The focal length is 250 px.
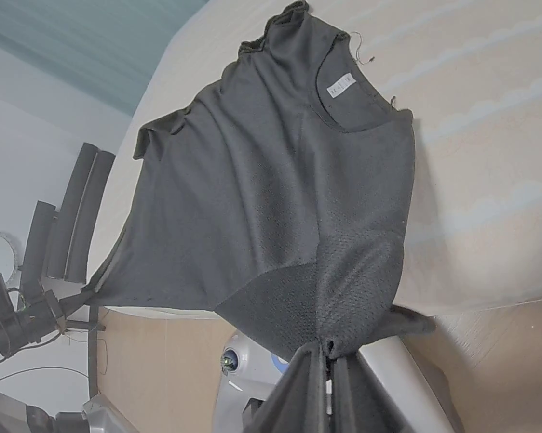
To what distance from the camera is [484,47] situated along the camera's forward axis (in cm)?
14.6

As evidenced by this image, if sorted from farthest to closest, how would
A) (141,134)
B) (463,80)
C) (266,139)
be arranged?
1. (141,134)
2. (266,139)
3. (463,80)

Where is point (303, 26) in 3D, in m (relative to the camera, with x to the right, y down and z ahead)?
(0.039, -0.298, 0.332)

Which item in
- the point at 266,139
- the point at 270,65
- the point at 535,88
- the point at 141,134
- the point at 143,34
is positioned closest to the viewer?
the point at 535,88

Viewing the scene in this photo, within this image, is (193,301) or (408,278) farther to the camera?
(193,301)

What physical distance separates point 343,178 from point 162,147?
0.485m

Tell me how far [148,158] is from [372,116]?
518 mm

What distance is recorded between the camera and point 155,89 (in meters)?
0.933

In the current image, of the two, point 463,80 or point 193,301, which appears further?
point 193,301

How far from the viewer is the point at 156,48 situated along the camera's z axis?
1689mm

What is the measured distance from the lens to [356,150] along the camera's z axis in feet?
0.649

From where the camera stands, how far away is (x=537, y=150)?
4.19 inches

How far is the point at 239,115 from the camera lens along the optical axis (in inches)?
14.47

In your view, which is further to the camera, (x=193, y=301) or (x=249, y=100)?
(x=249, y=100)

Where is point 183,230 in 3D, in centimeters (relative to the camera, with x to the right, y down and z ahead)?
(-13.0, 2.1, 37.1)

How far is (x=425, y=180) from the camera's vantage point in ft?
0.533

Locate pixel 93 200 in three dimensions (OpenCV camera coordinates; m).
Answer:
(-1.602, -0.138, 2.063)

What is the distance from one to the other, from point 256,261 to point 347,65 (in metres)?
0.241

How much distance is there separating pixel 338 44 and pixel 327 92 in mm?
84

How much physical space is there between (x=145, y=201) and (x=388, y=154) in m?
0.485

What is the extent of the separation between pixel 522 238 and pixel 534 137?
75 millimetres

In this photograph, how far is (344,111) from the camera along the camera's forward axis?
237 mm

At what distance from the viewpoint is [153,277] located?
38.8 centimetres
